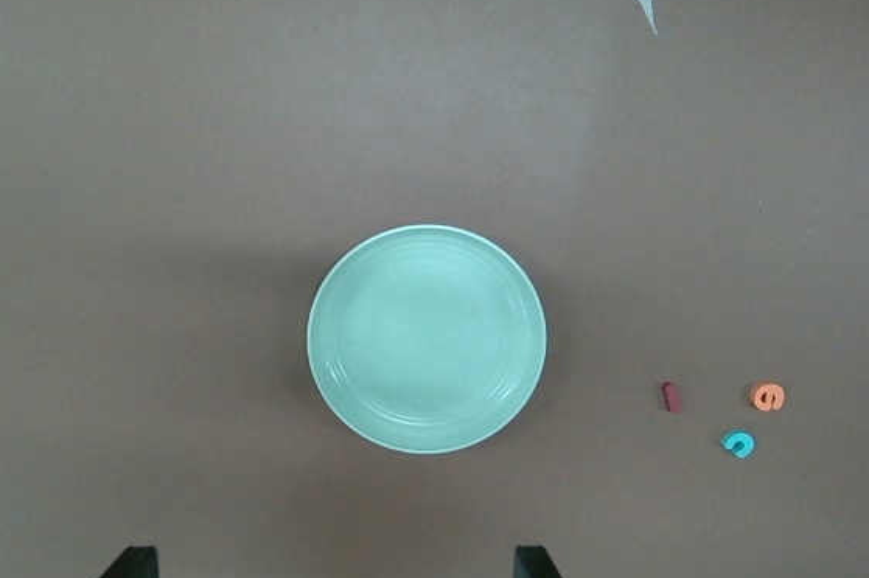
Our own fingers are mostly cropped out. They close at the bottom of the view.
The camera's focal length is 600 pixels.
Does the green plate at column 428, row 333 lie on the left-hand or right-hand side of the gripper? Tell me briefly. Easy: right.
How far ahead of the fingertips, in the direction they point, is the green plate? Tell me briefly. 357 millimeters ahead.
